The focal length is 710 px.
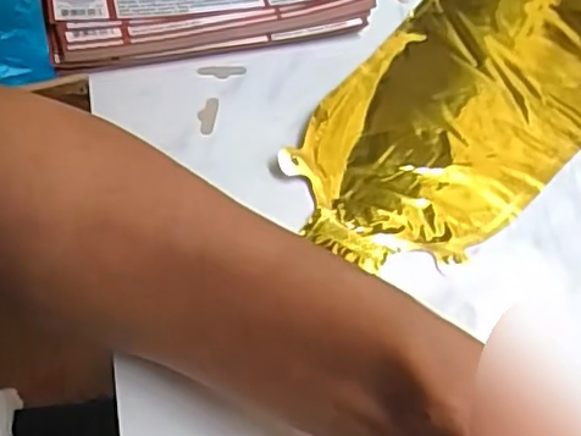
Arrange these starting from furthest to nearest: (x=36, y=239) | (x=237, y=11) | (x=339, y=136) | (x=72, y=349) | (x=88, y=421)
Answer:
(x=72, y=349) → (x=88, y=421) → (x=237, y=11) → (x=339, y=136) → (x=36, y=239)

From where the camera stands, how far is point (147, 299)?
24.7 centimetres

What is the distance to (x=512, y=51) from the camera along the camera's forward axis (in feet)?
1.497

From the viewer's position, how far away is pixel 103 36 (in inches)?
15.46

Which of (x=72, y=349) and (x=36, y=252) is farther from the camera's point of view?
(x=72, y=349)

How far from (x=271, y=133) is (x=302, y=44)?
77mm

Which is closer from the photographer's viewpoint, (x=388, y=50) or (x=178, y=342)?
(x=178, y=342)

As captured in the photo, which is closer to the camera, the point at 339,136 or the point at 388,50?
the point at 339,136

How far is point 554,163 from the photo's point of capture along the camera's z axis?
399 millimetres

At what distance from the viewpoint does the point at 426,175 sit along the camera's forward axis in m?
0.385

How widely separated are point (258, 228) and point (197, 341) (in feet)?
0.148

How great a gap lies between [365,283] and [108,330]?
0.335 feet

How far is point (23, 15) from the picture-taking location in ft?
3.076

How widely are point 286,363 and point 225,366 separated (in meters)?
0.030

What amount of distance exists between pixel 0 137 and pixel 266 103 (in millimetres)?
182

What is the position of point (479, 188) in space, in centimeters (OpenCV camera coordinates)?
(9.4, -1.6, 38.5)

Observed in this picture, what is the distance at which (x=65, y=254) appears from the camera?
9.74 inches

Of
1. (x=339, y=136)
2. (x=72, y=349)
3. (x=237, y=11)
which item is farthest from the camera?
(x=72, y=349)

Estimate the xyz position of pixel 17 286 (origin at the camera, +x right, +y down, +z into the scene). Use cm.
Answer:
(-10.5, 2.7, 26.2)

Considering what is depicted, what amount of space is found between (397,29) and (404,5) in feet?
0.093

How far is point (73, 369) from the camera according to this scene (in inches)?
24.46

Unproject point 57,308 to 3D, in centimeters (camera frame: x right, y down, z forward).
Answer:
(-8.9, 3.5, 26.3)

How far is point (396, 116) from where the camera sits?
0.401 m
